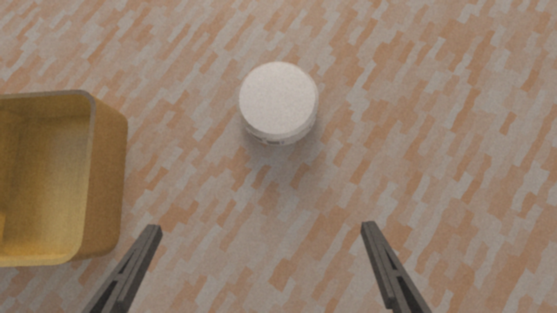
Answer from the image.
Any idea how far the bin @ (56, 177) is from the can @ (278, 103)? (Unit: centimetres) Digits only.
26.0

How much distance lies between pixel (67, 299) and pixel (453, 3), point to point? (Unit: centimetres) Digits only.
53.7

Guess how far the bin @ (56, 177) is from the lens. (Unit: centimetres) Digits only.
32.7

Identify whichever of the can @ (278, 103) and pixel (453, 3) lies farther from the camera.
pixel (453, 3)

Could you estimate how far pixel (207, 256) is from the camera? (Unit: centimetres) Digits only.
30.2

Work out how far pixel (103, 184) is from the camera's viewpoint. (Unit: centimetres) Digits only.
28.9

